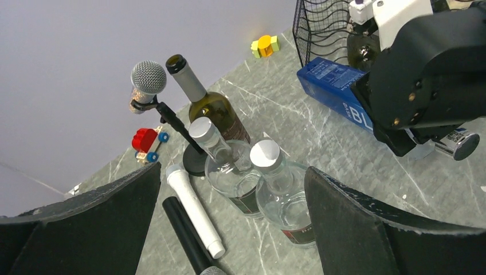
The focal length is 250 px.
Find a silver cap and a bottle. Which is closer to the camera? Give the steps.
Silver cap: pixel (203, 128), depth ≈ 31.7 cm
Bottle: pixel (210, 105), depth ≈ 39.2 cm
Compare the depths: 31.7 < 39.2
Answer: silver cap
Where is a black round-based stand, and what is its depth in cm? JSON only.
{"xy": [193, 158], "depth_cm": 59.8}
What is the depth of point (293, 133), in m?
0.556
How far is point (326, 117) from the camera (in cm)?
54.8
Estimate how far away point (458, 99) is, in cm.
14.6
